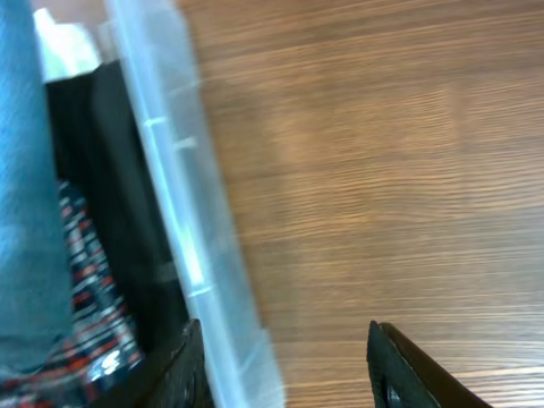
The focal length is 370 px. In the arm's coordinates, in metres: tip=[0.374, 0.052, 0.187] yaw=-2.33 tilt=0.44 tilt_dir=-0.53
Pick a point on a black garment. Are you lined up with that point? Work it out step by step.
Black garment: pixel (105, 194)
Where the gripper would land: (322, 245)
Gap right in the picture: about -0.142 m
Gap up in the picture: about 0.038 m
Picture right, in the arm's axes = (cos(yaw), sin(yaw)) = (cos(-2.33), sin(-2.33)) = (-0.688, -0.725)
Picture up, in the arm's axes = (-sin(yaw), cos(yaw)) = (0.725, -0.688)
Move = gap right * picture right + gap up * picture up = -0.142 * (-0.688, -0.725) + 0.038 * (0.725, -0.688) = (0.125, 0.077) m
New position = tip + move = (0.374, 0.052) + (0.125, 0.077) = (0.499, 0.129) m
Distance to move = sqrt(0.125^2 + 0.077^2) = 0.147 m
Lined up (within 0.02 m)? 0.147 >= 0.02, so no
